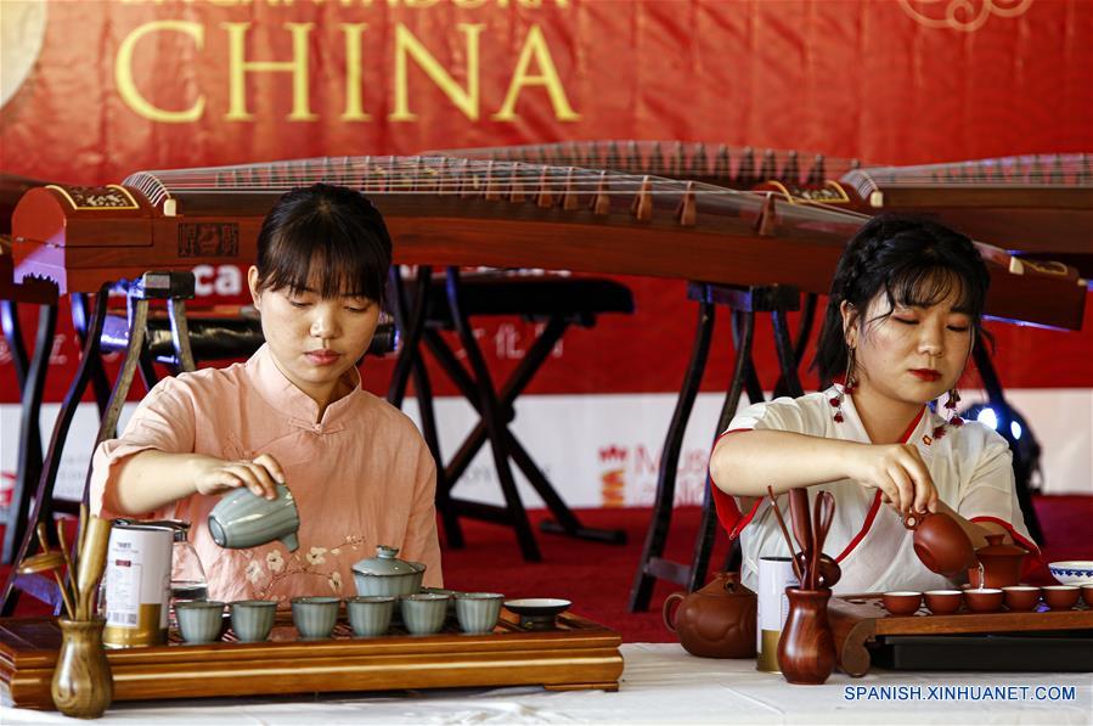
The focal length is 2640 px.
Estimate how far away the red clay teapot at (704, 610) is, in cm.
335.3
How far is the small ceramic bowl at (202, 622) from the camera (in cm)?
302.2
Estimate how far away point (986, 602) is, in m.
3.257
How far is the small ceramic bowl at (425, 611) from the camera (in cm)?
308.8
